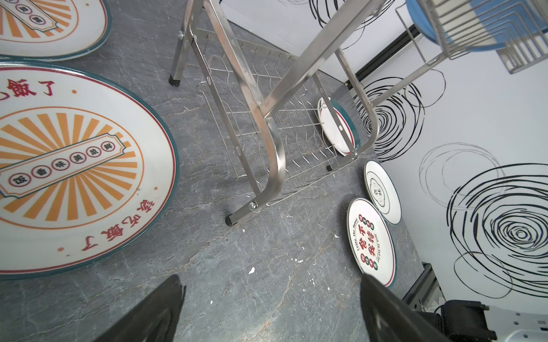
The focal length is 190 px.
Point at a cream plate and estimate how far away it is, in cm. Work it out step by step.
Position in the image: (88, 150)
Edge pixels: (89, 74), (89, 262)
Size in the image = 262 - 74 = 188 px
Actual size ≈ 19.4 cm
Depth = focal length × actual size / size in the image = 190 × 19.4 / 188 = 19.6 cm
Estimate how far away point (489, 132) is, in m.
0.563
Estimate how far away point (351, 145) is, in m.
0.436
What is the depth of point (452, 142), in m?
0.623
